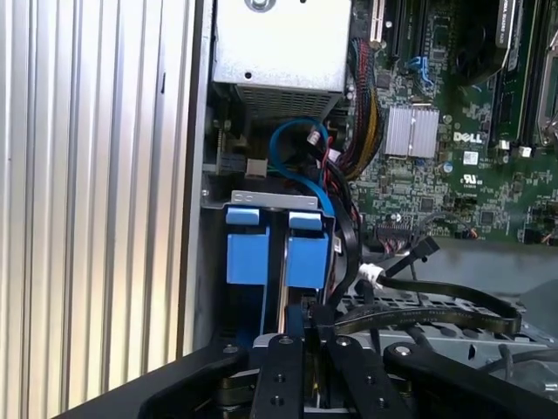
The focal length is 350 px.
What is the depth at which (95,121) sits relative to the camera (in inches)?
12.61

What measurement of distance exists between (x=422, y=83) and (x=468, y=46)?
0.045m

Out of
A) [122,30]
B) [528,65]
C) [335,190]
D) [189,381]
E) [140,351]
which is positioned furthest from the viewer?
[140,351]

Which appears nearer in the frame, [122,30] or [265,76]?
[265,76]

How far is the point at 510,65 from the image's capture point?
28.7 centimetres

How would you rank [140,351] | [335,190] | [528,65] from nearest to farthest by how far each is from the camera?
[335,190] → [528,65] → [140,351]

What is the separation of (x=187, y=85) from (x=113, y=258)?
0.180 metres

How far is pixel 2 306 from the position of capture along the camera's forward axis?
0.332 m

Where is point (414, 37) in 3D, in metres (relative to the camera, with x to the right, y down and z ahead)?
(0.117, -0.153, 0.297)

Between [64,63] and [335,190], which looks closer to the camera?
[335,190]

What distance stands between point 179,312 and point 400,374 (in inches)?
4.30

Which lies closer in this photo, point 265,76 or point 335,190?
point 265,76

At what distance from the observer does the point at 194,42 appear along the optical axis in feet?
0.506

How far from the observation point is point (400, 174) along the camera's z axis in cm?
31.0

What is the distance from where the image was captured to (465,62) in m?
0.267

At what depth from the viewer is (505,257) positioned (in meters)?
0.332

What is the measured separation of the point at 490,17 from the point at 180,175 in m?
0.276

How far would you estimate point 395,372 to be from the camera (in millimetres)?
103

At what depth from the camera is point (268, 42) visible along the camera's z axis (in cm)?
15.9

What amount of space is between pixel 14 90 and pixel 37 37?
2.06 inches

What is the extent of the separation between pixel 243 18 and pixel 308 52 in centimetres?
3.4

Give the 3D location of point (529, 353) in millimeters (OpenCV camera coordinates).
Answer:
(157, 87, 213)

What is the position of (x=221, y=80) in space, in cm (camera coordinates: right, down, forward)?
(-2.7, -6.2, 16.0)
